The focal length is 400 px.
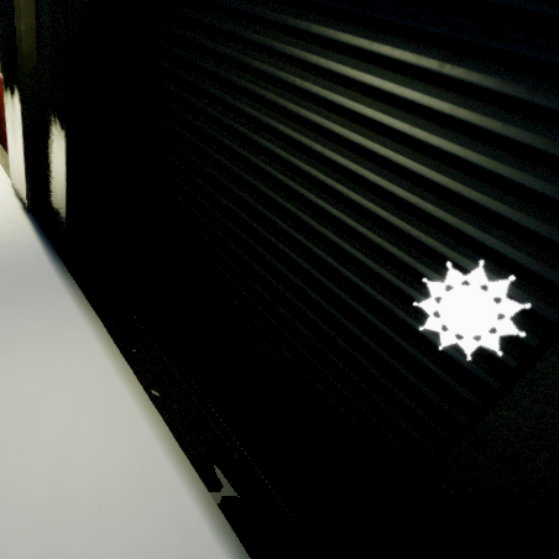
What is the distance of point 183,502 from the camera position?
2.90 metres

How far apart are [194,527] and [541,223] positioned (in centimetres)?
289

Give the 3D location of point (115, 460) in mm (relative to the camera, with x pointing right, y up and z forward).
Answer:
(-1334, -1474, 3014)

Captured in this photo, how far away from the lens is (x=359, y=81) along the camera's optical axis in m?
2.21

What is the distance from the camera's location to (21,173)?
5.64 metres

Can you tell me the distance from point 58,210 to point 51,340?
225 centimetres

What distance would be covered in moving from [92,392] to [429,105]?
3.42m

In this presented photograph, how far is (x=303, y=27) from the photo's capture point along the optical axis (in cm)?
242

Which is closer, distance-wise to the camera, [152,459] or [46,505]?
[46,505]

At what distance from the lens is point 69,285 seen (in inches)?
184

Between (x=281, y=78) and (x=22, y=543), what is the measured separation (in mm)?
3416

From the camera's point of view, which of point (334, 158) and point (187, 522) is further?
point (187, 522)

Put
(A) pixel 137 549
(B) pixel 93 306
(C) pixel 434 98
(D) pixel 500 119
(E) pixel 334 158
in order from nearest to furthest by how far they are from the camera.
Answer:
(D) pixel 500 119 < (C) pixel 434 98 < (E) pixel 334 158 < (A) pixel 137 549 < (B) pixel 93 306

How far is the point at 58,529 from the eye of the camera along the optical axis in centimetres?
248

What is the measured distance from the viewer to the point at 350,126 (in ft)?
7.48

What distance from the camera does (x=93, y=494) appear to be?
9.01ft

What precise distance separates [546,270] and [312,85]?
159 centimetres

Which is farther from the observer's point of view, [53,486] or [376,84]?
[53,486]

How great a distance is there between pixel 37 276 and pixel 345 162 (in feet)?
13.3

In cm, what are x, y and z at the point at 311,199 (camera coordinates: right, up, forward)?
(19, 49, 255)

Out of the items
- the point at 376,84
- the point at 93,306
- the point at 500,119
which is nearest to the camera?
the point at 500,119

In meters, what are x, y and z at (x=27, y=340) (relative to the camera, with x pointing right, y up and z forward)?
(-2.52, -0.62, 3.75)

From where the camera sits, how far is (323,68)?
7.74 ft
